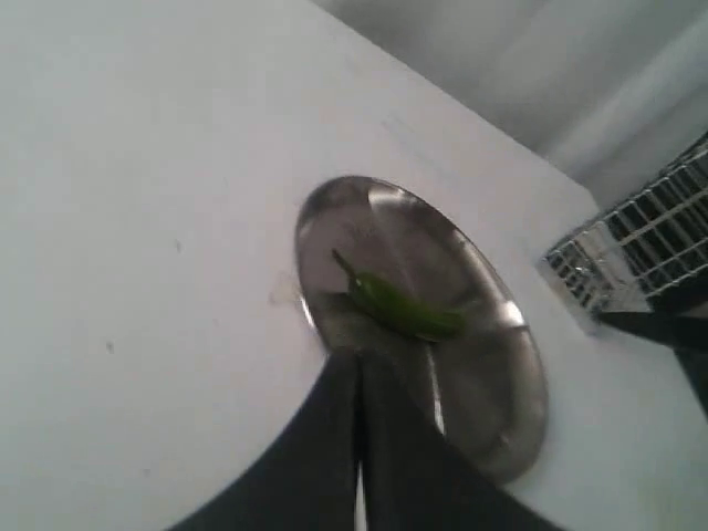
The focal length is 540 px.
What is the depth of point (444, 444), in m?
0.08
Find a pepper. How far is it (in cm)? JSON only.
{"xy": [404, 314], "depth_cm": 36.1}
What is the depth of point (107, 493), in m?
0.20
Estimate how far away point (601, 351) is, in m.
0.61
